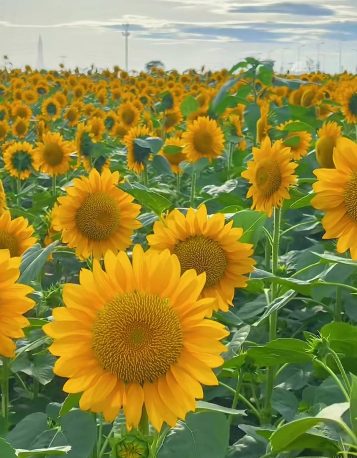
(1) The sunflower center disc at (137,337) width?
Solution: About 0.11 m.
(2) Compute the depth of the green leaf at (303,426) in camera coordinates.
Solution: That's 1.23 m.
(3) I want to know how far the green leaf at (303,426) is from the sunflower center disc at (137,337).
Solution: My estimate is 0.23 m.
